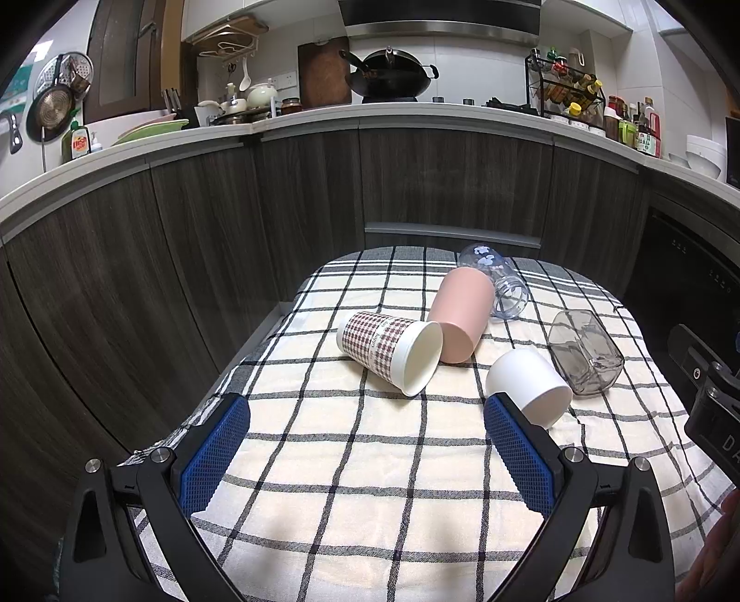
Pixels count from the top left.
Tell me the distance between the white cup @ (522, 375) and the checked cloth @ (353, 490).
approximately 16.5 cm

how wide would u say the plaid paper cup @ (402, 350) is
approximately 5.9 cm

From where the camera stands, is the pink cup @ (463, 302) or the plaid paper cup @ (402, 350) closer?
the plaid paper cup

